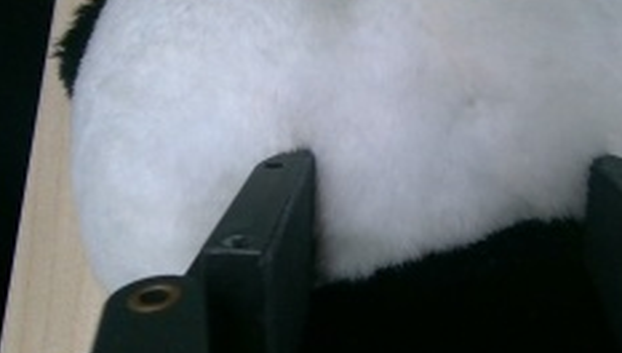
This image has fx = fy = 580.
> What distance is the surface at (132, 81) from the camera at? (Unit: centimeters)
approx. 10.7 centimeters
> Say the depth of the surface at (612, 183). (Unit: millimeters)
approx. 74 millimeters
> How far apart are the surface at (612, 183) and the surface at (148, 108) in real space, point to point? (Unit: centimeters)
approx. 7.7 centimeters
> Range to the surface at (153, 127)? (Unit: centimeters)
approx. 10.5 centimeters
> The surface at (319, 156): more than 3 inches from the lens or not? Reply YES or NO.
YES
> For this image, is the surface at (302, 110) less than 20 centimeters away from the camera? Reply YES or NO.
YES
